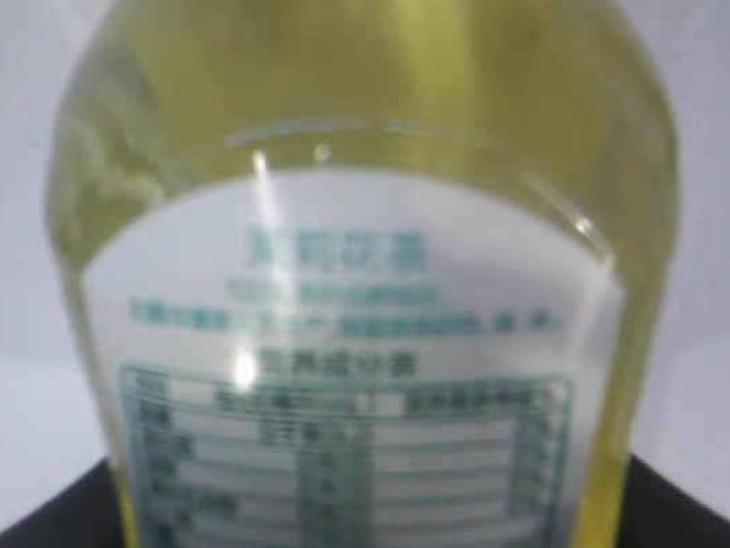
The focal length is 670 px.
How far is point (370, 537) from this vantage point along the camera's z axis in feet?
0.19

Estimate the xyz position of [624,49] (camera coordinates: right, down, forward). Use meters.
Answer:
(0.038, -0.033, 0.099)

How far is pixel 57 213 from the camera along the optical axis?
114mm

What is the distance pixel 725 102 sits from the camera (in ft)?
0.33

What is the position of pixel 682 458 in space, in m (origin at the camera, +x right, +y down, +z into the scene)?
(0.061, 0.036, 0.133)

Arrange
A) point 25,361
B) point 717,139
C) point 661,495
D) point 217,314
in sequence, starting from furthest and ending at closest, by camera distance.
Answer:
point 25,361
point 717,139
point 661,495
point 217,314

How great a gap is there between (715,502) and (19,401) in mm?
139

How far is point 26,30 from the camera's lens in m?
0.10

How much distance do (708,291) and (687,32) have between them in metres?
0.04

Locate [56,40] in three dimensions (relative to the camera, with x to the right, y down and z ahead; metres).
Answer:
(-0.047, -0.036, 0.101)

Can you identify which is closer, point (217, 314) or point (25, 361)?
point (217, 314)

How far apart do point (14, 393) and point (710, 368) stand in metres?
0.13

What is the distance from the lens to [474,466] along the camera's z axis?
56 millimetres

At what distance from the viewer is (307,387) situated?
0.05 meters

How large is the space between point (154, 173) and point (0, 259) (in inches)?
1.41

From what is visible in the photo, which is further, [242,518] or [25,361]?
[25,361]

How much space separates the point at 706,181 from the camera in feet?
0.35

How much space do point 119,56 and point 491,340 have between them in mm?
79

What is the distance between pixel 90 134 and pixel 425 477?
81 mm

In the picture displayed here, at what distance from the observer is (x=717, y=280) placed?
11.5 cm

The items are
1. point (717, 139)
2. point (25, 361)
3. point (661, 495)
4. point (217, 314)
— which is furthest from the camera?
point (25, 361)

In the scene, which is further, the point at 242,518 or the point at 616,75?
the point at 616,75

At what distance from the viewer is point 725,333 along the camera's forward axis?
12.0 cm
